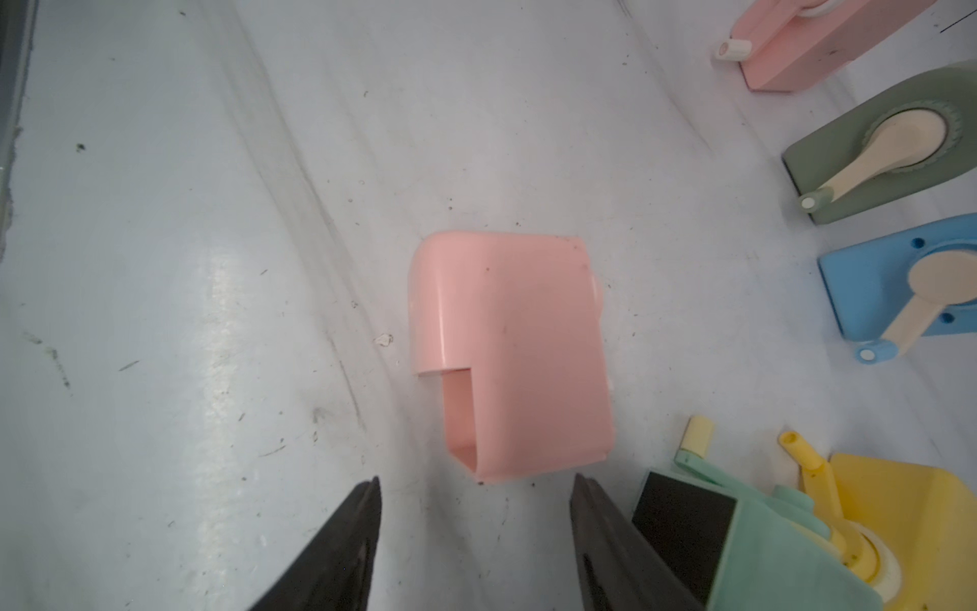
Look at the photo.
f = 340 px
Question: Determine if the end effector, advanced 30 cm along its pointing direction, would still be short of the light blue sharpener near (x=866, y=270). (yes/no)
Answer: no

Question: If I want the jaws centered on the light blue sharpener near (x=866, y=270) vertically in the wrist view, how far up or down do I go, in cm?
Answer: up: 1.2 cm

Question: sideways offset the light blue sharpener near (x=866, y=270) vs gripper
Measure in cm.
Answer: right: 23.9 cm

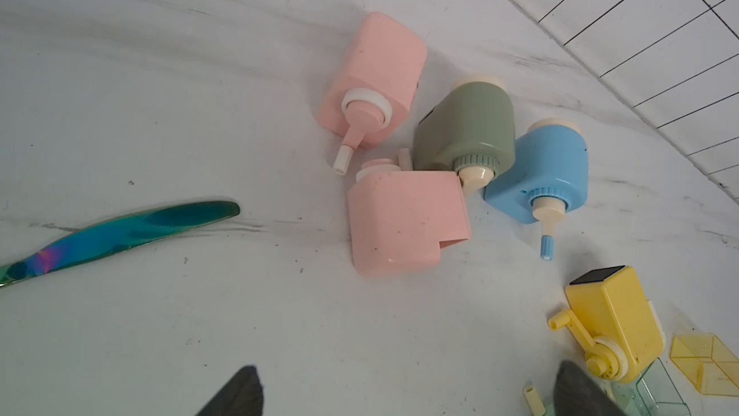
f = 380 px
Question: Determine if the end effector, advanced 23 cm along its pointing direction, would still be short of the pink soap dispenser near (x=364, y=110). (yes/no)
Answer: no

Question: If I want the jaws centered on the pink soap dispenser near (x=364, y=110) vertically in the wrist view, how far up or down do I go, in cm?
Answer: up: 0.3 cm

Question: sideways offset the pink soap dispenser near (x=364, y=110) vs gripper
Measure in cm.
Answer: left: 1.8 cm

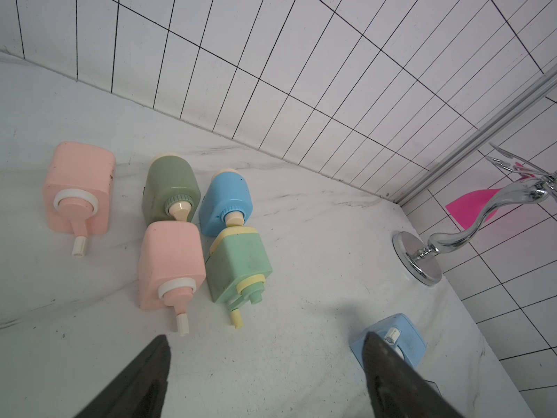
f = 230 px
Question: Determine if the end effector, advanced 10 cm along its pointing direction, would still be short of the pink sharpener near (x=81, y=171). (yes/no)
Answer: yes

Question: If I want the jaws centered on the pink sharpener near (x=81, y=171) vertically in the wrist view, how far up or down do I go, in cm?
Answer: up: 1.5 cm

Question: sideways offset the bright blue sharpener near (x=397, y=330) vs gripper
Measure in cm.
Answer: right: 17.3 cm

